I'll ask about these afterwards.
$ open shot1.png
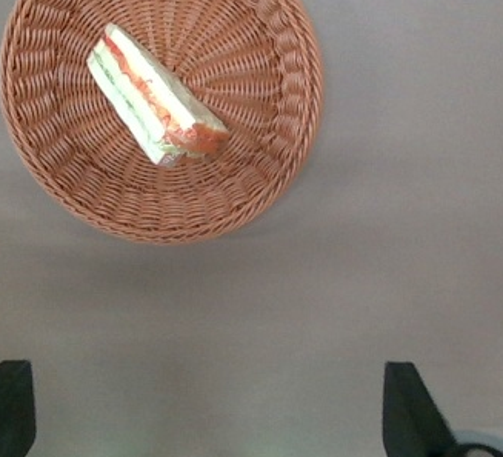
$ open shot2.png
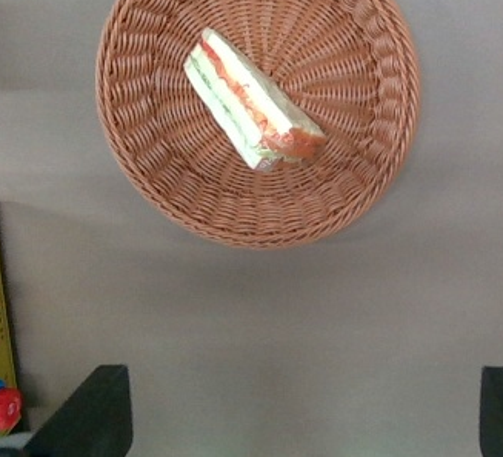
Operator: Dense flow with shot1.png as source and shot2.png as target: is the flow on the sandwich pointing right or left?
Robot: right
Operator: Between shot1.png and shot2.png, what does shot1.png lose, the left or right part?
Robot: left
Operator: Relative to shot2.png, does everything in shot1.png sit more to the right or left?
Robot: left
